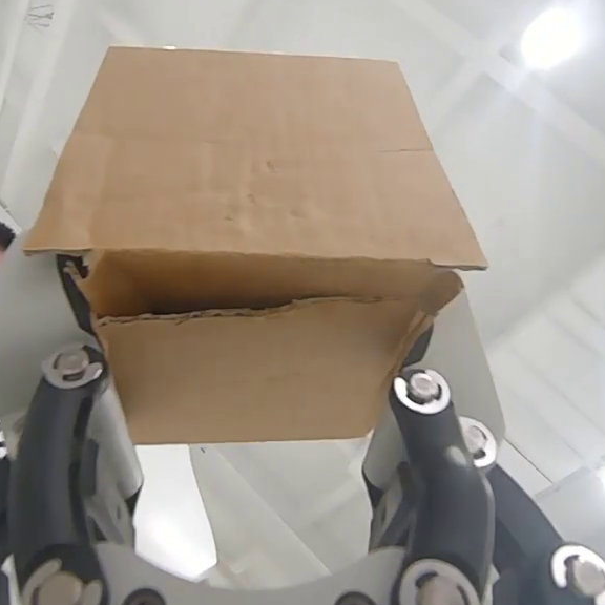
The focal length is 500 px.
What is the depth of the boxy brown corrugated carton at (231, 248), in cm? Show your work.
Physical size: about 8.7 cm
Edge pixels: (25, 240), (484, 260)
Apparent size = sqrt((484 - 25)^2 + (260 - 240)^2) = 459 px
Distance from the camera = focal length * physical size / apparent size = 500 * 8.7 / 459 = 9.5 cm
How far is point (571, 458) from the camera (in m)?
2.695
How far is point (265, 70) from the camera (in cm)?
13.5
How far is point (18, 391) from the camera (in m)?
0.089
